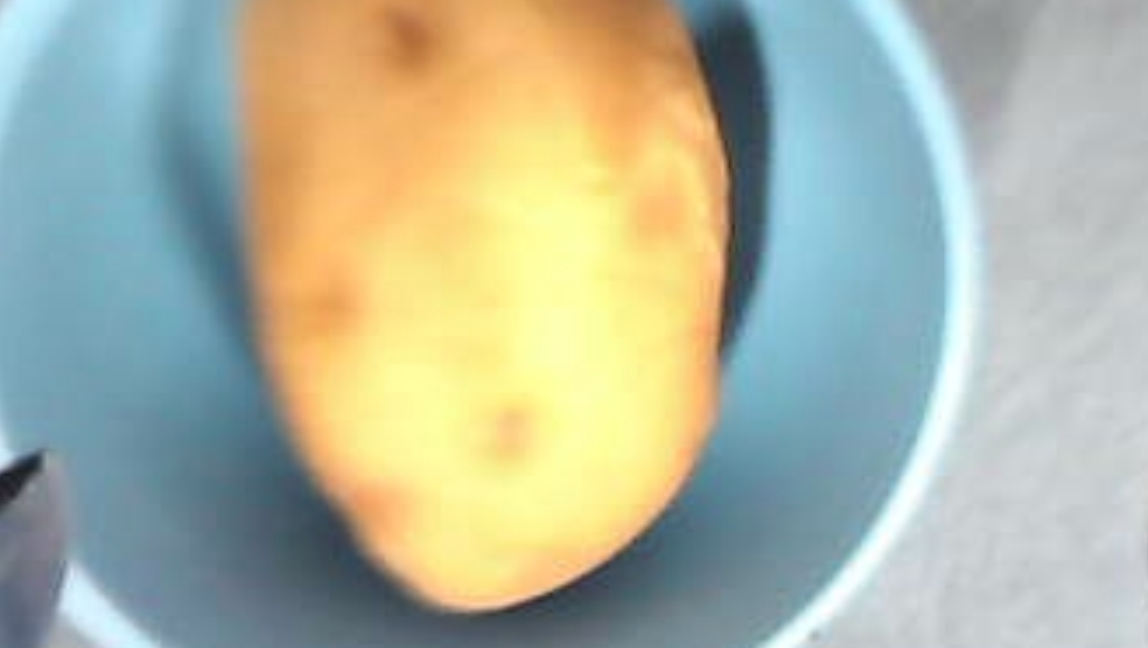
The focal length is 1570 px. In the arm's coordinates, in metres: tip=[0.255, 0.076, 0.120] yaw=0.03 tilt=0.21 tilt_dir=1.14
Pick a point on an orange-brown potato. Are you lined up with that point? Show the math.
Orange-brown potato: pixel (484, 236)
Where the gripper would land: (591, 330)
Error right in the image ≈ -0.013 m
Error up in the image ≈ 0.012 m
Image right, in the arm's axes = (cos(yaw), sin(yaw)) = (cos(0.03), sin(0.03)) = (1.000, 0.030)
Image up, in the arm's axes = (-sin(yaw), cos(yaw)) = (-0.030, 1.000)
Move = error right × image right + error up × image up = -0.013 × (1.000, 0.030) + 0.012 × (-0.030, 1.000) = (-0.013, 0.012) m
Target = tip + move = (0.255, 0.076) + (-0.013, 0.012) = (0.242, 0.088) m
Distance to move = √((-0.013)² + 0.012²) = 0.018 m
Lined up (within 0.02 m)? 0.018 < 0.02, so yes
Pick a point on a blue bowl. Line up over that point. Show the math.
Blue bowl: pixel (855, 404)
Where the gripper would land: (591, 330)
Error right in the image ≈ 0.036 m
Error up in the image ≈ -0.015 m
Image right, in the arm's axes = (cos(yaw), sin(yaw)) = (cos(0.03), sin(0.03)) = (1.000, 0.030)
Image up, in the arm's axes = (-sin(yaw), cos(yaw)) = (-0.030, 1.000)
Move = error right × image right + error up × image up = 0.036 × (1.000, 0.030) + (-0.015) × (-0.030, 1.000) = (0.036, -0.014) m
Target = tip + move = (0.255, 0.076) + (0.036, -0.014) = (0.291, 0.062) m
Distance to move = √(0.036² + (-0.014)²) = 0.039 m
Lined up before the move (within 0.02 m)? 0.039 ≥ 0.02, so no
